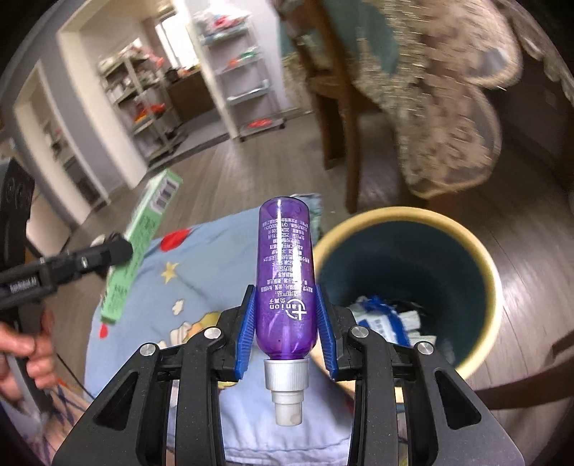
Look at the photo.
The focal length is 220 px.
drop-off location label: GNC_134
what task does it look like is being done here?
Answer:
Looks like items are being picked up and sorted, maybe into the round container.
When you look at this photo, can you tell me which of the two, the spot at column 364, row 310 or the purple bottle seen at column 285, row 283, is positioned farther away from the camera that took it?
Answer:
spot at column 364, row 310
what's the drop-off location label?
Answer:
GNC_134
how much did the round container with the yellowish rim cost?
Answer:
Can't tell the price from a photo.
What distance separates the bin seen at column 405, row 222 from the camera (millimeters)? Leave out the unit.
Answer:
293
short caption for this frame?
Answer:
Gripper holding an upside-down purple bottle
